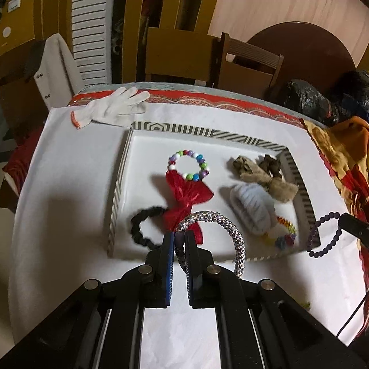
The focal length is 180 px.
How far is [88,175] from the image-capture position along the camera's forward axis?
0.254 m

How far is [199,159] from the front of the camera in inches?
11.94

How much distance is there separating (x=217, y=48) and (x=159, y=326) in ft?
3.299

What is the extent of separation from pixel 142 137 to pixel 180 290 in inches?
10.36

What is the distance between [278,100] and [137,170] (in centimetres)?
92.8

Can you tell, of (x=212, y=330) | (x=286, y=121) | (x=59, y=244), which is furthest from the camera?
(x=286, y=121)

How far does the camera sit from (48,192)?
222 mm

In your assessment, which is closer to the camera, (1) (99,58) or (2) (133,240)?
(2) (133,240)

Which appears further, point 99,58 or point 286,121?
point 99,58

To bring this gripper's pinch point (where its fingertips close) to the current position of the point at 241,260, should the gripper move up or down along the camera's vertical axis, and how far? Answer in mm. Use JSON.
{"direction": "down", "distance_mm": 20}

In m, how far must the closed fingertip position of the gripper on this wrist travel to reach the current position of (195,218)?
0.019

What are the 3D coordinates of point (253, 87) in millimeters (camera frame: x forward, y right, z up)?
(818, 388, 547)

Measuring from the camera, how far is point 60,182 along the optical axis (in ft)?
0.774

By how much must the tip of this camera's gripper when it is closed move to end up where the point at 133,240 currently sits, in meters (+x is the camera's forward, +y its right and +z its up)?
(0.082, -0.063, -0.033)

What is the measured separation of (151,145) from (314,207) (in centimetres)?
37.8

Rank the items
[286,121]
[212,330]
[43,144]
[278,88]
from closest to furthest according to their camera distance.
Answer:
[212,330] < [43,144] < [286,121] < [278,88]

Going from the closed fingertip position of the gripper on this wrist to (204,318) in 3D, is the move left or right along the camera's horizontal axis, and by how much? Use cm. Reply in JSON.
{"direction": "right", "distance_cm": 3.1}

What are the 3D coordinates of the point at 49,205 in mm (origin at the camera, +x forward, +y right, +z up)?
(212, -211, -31)

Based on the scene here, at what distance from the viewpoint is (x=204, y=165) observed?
29.6 centimetres

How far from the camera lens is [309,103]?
66.3 centimetres

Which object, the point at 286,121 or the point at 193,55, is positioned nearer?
the point at 286,121

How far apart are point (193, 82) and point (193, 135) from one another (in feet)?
2.563

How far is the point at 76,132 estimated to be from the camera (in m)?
0.298

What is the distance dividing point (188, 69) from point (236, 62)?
376 millimetres

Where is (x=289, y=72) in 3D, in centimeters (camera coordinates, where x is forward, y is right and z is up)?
(76.8, 65.0, 69.8)

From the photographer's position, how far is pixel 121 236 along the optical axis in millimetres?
212

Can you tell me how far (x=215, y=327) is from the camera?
16.9 centimetres
